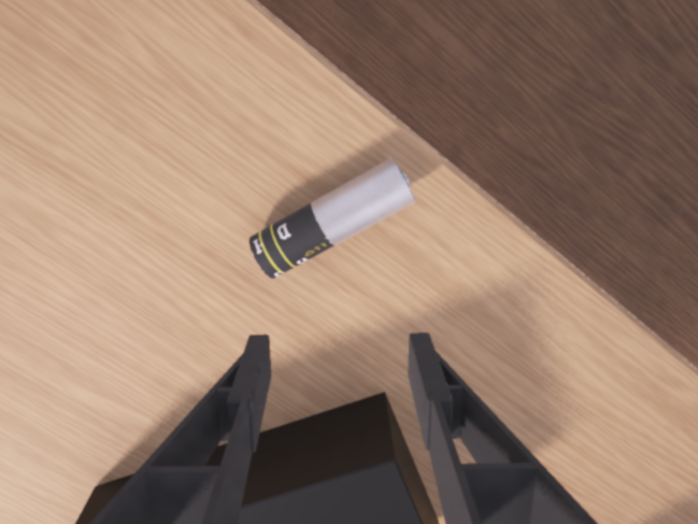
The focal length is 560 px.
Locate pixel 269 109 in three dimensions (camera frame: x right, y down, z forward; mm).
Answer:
(-33, -63, 230)

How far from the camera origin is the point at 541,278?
0.858 ft

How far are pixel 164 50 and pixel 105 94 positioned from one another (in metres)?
0.031

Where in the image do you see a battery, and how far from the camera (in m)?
(331,218), 0.227 m

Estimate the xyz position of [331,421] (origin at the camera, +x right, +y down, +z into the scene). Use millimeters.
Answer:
(-8, 78, 275)

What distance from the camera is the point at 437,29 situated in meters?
0.786

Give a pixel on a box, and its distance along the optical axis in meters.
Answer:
[324,482], 0.239 meters

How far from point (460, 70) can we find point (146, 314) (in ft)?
2.209

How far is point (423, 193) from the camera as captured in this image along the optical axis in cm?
24.5

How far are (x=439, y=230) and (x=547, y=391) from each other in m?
0.104

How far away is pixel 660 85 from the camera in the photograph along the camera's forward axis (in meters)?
0.823

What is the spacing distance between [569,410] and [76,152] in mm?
264

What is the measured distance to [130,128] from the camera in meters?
0.231

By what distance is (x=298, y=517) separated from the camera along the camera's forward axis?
9.67 inches

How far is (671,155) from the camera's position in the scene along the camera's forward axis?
2.828ft

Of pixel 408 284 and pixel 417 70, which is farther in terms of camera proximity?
pixel 417 70

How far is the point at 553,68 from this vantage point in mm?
810
